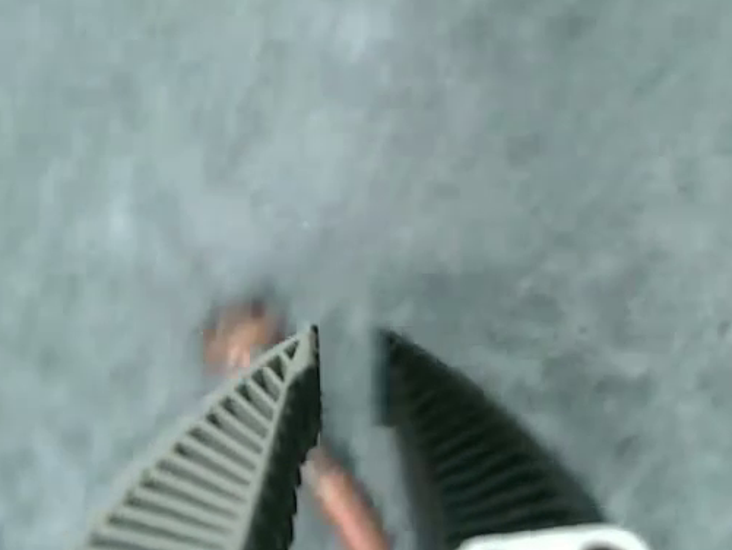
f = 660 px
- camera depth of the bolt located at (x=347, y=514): 15.6 centimeters
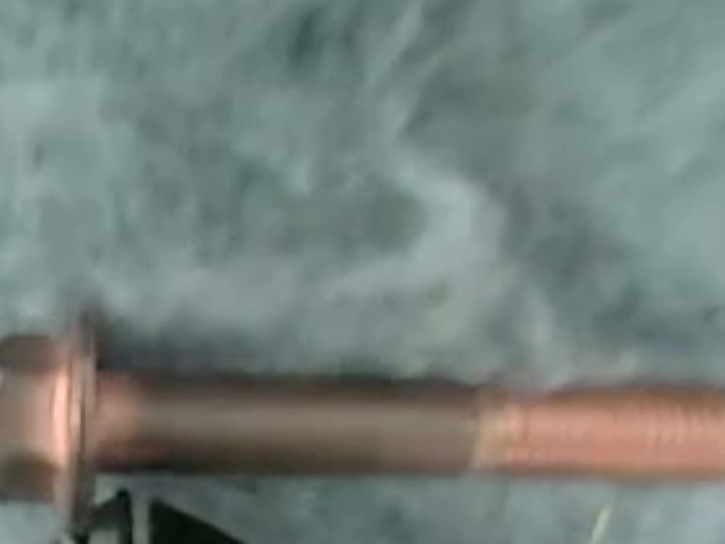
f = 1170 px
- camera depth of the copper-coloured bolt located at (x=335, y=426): 11.5 centimeters
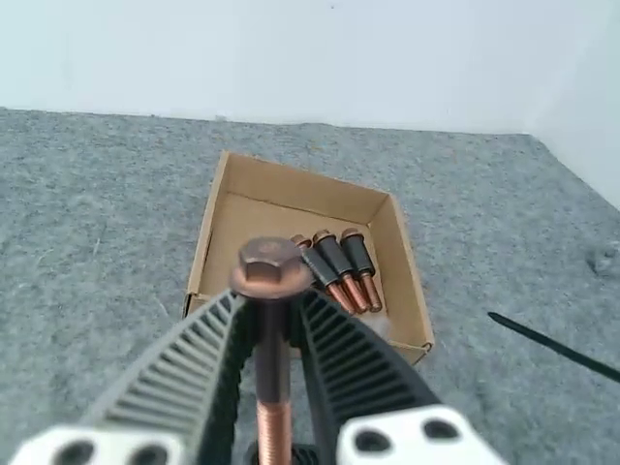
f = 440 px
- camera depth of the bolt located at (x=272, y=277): 11.3 centimeters
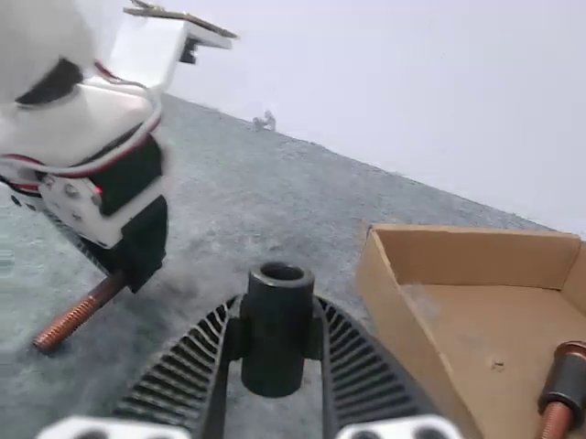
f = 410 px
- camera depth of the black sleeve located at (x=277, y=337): 11.1 centimeters
